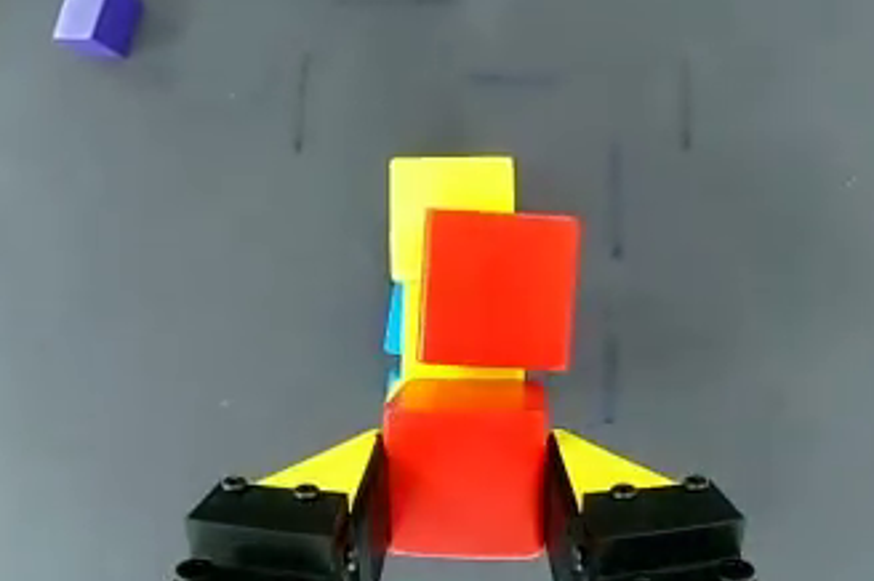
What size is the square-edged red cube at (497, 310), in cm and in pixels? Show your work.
True span ≈ 3.0 cm
Opposite edges: (495, 367), (503, 213)
Span in pixels = √((503 - 495)² + (367 - 213)²) = 154 px
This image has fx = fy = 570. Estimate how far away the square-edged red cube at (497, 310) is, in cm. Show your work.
Depth = focal length × true span / span in pixels = 570 × 3.0 / 154 = 11.1 cm
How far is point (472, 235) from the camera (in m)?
0.106
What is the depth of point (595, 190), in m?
0.224
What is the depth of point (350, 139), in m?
0.223
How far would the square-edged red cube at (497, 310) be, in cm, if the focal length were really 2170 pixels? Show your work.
Depth = focal length × true span / span in pixels = 2170 × 3.0 / 154 = 42.3 cm
